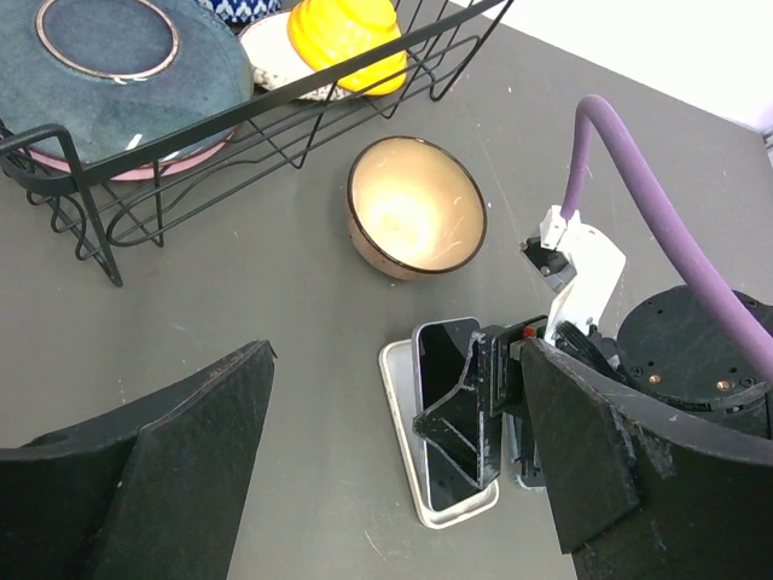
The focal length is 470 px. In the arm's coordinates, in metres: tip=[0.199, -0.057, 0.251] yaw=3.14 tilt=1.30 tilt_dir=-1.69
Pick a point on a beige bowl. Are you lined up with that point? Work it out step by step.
Beige bowl: at (417, 220)
Where the gripper would land, going straight down: (273, 433)
Error right in the image ≈ 0.113 m
Error up in the image ≈ 0.199 m
Image right, in the arm's axes = (cos(yaw), sin(yaw)) = (cos(3.14), sin(3.14)) = (-1.000, 0.002)
Image up, in the arm's axes = (-sin(yaw), cos(yaw)) = (-0.002, -1.000)
Move = error right × image right + error up × image up = 0.113 × (-1.000, 0.002) + 0.199 × (-0.002, -1.000) = (-0.113, -0.199) m
New position = tip + move = (0.199, -0.057) + (-0.113, -0.199) = (0.086, -0.256) m
Length of the move = √((-0.113)² + (-0.199)²) = 0.229 m
Lined up (within 0.02 m)? 0.229 ≥ 0.02, so no
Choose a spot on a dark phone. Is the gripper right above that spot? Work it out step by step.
Dark phone: at (443, 341)
Where the gripper would land, going straight down: (273, 433)
Error right in the image ≈ 0.125 m
Error up in the image ≈ 0.074 m
Image right, in the arm's axes = (cos(yaw), sin(yaw)) = (cos(3.14), sin(3.14)) = (-1.000, 0.002)
Image up, in the arm's axes = (-sin(yaw), cos(yaw)) = (-0.002, -1.000)
Move = error right × image right + error up × image up = 0.125 × (-1.000, 0.002) + 0.074 × (-0.002, -1.000) = (-0.125, -0.074) m
New position = tip + move = (0.199, -0.057) + (-0.125, -0.074) = (0.074, -0.131) m
Length of the move = √((-0.125)² + (-0.074)²) = 0.145 m
Lined up (within 0.02 m)? 0.145 ≥ 0.02, so no
